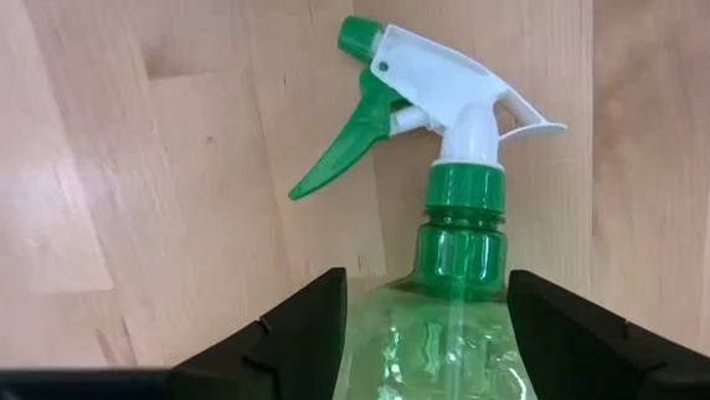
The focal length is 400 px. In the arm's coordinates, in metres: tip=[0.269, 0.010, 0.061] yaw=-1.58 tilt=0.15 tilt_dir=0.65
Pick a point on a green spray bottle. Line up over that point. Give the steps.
Green spray bottle: pixel (452, 283)
Where the gripper would land: (434, 270)
Gap right in the picture ≈ 0.005 m
Gap up in the picture ≈ -0.004 m
Picture right, in the arm's axes = (cos(yaw), sin(yaw)) = (cos(-1.58), sin(-1.58)) = (-0.009, -1.000)
Picture up, in the arm's axes = (-sin(yaw), cos(yaw)) = (1.000, -0.009)
Move = gap right × picture right + gap up × picture up = 0.005 × (-0.009, -1.000) + (-0.004) × (1.000, -0.009) = (-0.004, -0.005) m
New position = tip + move = (0.269, 0.010) + (-0.004, -0.005) = (0.265, 0.005) m
Distance to move = √((-0.004)² + (-0.005)²) = 0.006 m
Lined up before moving (within 0.02 m)? 0.006 < 0.02, so yes
